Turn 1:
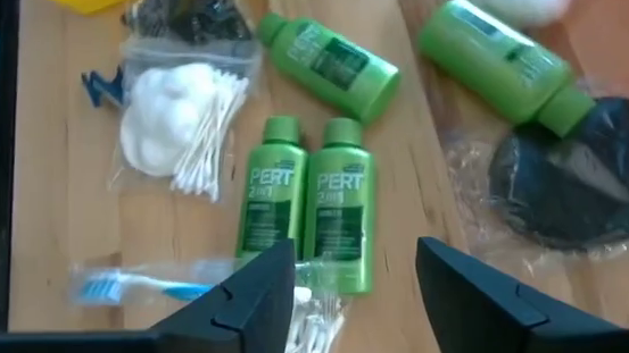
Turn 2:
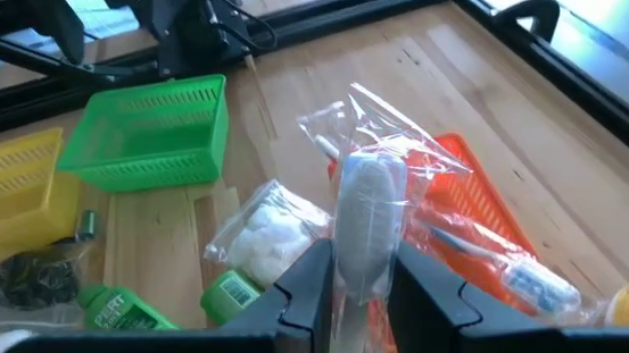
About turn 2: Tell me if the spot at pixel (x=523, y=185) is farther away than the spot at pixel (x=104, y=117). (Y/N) N
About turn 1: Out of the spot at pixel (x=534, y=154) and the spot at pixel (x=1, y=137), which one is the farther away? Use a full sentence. Out of the spot at pixel (x=534, y=154) and the spot at pixel (x=1, y=137), the one further from the camera is the spot at pixel (x=1, y=137).
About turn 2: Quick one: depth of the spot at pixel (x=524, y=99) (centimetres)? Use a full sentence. The spot at pixel (x=524, y=99) has a depth from the camera of 39.0 cm.
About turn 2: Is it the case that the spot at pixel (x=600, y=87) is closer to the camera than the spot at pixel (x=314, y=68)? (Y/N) Y
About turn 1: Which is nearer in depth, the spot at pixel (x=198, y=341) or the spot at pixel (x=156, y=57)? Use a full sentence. Depth-wise, of the spot at pixel (x=198, y=341) and the spot at pixel (x=156, y=57), the nearer is the spot at pixel (x=198, y=341).
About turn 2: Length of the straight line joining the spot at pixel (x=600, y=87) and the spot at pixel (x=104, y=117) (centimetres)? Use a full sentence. The distance of the spot at pixel (x=600, y=87) from the spot at pixel (x=104, y=117) is about 52.1 cm.
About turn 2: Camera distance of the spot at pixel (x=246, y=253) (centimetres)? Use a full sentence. Judging by eye, the spot at pixel (x=246, y=253) is 29.9 cm from the camera.
